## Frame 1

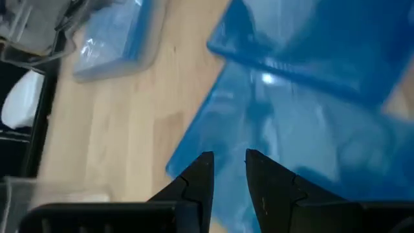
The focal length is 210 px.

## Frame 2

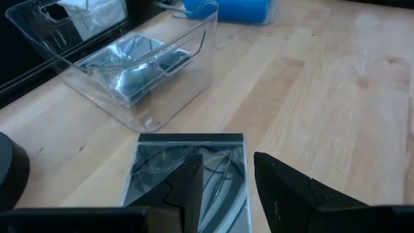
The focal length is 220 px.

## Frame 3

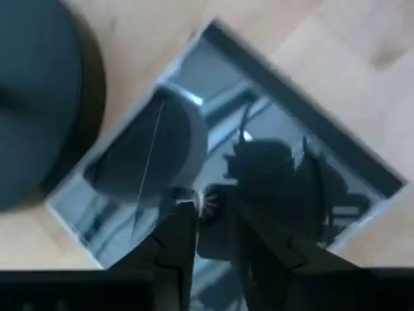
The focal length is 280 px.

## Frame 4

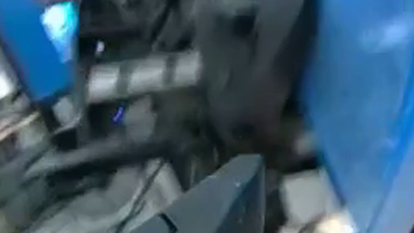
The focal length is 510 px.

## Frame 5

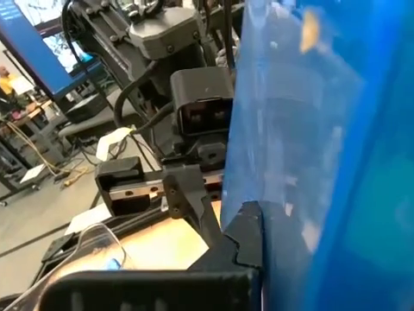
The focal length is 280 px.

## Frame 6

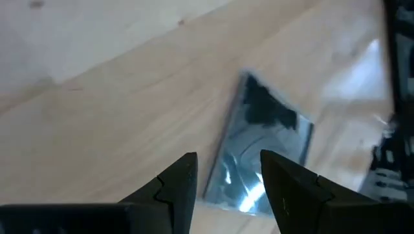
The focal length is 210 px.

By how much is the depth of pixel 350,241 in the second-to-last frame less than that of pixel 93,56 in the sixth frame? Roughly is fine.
3 in
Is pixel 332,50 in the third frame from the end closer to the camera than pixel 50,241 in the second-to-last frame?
yes
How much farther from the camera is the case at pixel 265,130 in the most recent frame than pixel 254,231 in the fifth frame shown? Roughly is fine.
6 in
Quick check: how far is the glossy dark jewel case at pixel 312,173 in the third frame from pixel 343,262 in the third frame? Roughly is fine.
approx. 3 in
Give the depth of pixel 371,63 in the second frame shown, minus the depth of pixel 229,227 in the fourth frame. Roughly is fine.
10 in
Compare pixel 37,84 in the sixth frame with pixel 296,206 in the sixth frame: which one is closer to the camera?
pixel 296,206 in the sixth frame
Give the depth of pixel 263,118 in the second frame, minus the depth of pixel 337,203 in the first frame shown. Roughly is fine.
9 in
